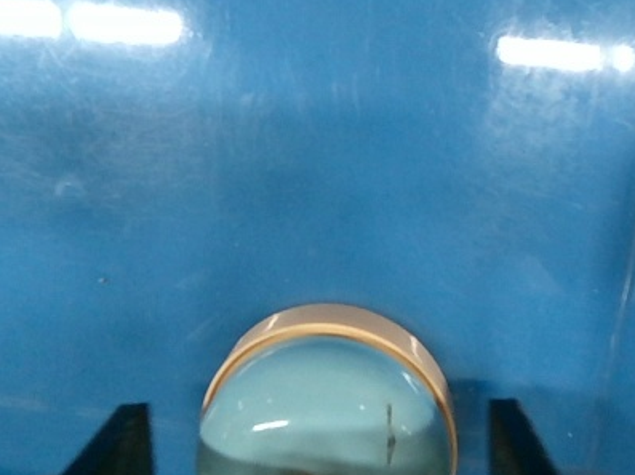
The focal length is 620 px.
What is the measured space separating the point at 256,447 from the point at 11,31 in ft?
0.390

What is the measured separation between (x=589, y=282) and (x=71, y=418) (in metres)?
0.145

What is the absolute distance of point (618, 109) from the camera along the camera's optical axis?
0.140m

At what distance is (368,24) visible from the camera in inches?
5.68

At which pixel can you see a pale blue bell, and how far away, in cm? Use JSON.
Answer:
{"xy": [325, 445], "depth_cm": 13.1}

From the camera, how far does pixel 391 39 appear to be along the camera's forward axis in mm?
144

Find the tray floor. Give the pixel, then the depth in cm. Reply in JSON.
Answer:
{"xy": [325, 47], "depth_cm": 14.7}

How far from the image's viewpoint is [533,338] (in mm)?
155

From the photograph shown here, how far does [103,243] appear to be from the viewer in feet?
0.551

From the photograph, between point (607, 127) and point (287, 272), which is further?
point (287, 272)

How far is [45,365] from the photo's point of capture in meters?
0.179

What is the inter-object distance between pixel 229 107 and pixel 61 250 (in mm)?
60

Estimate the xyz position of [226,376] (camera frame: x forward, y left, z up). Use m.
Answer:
(0.150, 0.021, -0.032)

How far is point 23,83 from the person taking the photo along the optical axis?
0.529ft

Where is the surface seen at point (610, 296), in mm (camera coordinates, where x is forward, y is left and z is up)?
(150, -72, -15)

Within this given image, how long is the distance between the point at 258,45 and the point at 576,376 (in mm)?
115

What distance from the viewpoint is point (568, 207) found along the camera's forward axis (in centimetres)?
14.7

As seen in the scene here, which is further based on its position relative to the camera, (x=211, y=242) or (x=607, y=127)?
(x=211, y=242)

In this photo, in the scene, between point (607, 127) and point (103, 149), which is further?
point (103, 149)
